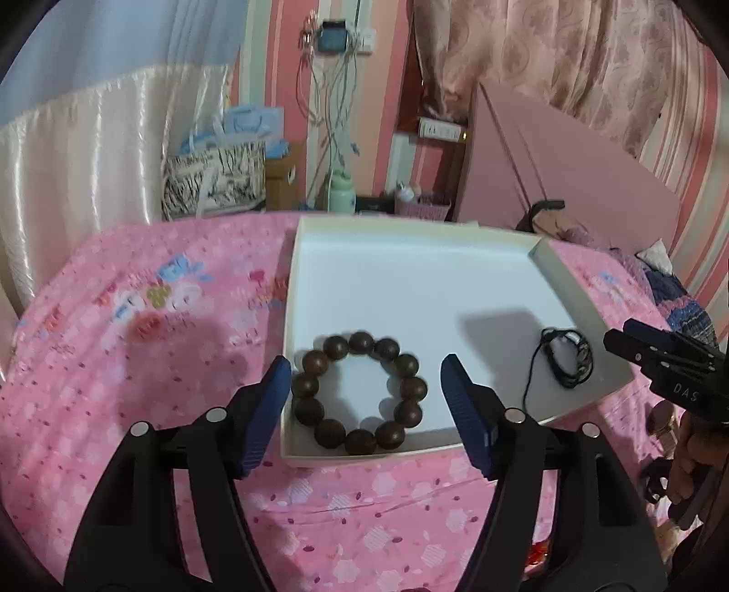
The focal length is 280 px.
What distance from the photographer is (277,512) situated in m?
0.120

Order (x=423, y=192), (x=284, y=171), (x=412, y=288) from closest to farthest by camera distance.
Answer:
(x=412, y=288) < (x=284, y=171) < (x=423, y=192)

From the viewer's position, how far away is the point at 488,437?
0.067 m

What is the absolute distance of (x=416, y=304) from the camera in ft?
0.852

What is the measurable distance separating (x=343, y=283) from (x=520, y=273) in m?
0.227

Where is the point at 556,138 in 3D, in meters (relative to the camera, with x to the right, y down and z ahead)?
(0.724, -0.575, 0.762)

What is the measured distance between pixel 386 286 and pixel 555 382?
191 mm

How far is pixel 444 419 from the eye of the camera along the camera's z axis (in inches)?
7.01

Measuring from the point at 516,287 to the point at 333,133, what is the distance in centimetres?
78.1

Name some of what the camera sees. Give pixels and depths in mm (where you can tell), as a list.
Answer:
- brown wooden bead bracelet (359, 395)
- shallow white box (409, 282): 281 mm
- pink bedspread (137, 364): 165 mm

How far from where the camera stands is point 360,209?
0.985m

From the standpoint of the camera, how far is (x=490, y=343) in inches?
9.27

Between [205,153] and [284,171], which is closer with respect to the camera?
[205,153]

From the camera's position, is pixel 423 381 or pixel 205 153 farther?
pixel 205 153

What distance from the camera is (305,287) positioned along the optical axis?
0.257m

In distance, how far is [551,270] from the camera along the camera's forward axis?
31.6 cm

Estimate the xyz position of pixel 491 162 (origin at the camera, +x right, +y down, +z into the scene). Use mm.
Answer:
(422, -426, 798)

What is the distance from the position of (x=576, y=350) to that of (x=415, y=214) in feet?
2.542
